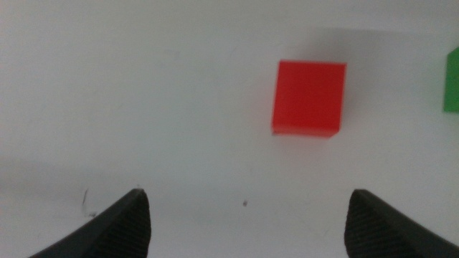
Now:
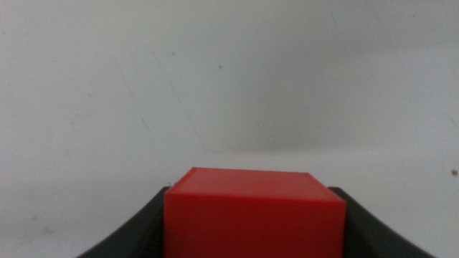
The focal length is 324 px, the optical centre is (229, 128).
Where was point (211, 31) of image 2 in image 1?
[126, 79]
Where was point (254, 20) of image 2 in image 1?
[152, 77]
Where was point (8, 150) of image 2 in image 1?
out of view
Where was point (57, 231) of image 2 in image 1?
[9, 182]
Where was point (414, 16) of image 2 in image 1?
[247, 94]
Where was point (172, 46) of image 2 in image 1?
[101, 84]
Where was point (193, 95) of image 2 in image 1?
[106, 116]
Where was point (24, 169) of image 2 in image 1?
[1, 139]
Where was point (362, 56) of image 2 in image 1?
[211, 113]
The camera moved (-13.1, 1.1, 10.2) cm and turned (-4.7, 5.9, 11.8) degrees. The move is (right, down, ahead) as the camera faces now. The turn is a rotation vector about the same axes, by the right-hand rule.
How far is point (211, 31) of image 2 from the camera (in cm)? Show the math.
Same point in image 1: (126, 79)
Lens distortion: small
With the camera's turn undone = (126, 79) rotated by (4.7, -5.9, -11.8) degrees = (75, 76)
Shift in x = 75 - 211 = -136 px
Pixels from centre = 75 - 229 = -154 px
Depth = (focal length * move right - pixels from centre * move ahead) / shift = (324 * (-13.1) - (-154) * 10.2) / (-136) = (-4244.4 - (-1570.8)) / (-136) = -2673.6 / (-136) = 19.7 cm
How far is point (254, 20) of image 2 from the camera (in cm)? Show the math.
Same point in image 1: (152, 77)
Lens distortion: small
With the camera's turn undone = (152, 77) rotated by (4.7, -5.9, -11.8) degrees = (102, 69)
Shift in x = 102 - 254 = -152 px
Pixels from centre = 102 - 229 = -127 px
Depth = (focal length * move right - pixels from centre * move ahead) / shift = (324 * (-13.1) - (-127) * 10.2) / (-152) = (-4244.4 - (-1295.4)) / (-152) = -2949 / (-152) = 19.4 cm
